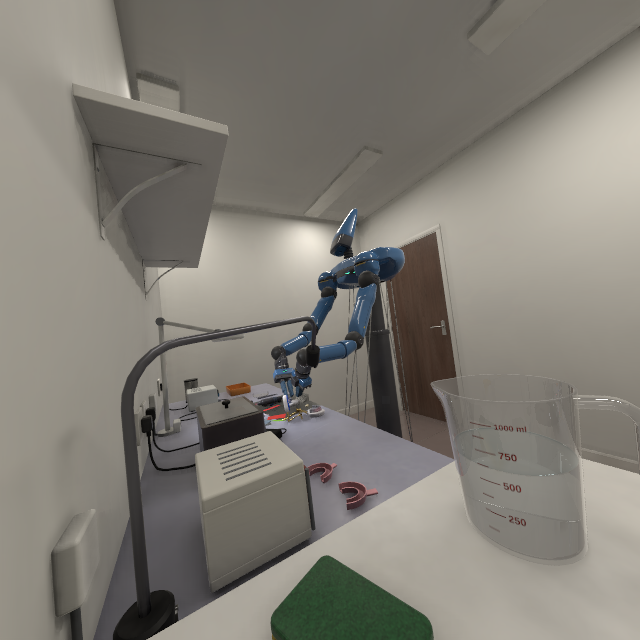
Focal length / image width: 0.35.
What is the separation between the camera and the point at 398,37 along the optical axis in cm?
133.2

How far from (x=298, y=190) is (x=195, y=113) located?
1.169 m

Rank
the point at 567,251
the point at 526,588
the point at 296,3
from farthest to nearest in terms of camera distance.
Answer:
the point at 567,251 → the point at 296,3 → the point at 526,588

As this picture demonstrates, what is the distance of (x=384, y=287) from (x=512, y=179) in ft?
5.291

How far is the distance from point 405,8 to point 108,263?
5.717 ft

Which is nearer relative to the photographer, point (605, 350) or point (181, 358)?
point (605, 350)

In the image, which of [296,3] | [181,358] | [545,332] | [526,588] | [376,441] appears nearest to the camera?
[526,588]

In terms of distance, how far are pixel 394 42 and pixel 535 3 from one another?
2.140 ft

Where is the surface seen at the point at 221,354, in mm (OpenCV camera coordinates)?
(-1016, 356, 2625)

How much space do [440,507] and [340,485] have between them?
0.262 meters

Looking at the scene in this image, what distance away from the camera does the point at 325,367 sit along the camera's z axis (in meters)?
3.197

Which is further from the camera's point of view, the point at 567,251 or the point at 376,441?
the point at 567,251

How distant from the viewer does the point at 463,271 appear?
7.863 ft

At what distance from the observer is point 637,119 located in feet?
4.772

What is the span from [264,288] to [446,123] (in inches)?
86.61

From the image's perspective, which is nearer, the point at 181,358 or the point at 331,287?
the point at 331,287

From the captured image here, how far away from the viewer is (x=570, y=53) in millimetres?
1530

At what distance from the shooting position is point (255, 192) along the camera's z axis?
2.587 meters

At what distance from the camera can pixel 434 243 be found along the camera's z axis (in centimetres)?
263.6

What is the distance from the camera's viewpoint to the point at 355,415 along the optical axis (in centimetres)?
325.1

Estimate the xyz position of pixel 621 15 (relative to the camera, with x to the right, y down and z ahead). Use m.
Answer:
(1.605, -1.621, 1.355)

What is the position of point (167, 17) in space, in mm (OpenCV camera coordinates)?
(-683, -1354, 1139)

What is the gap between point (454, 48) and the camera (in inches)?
55.93
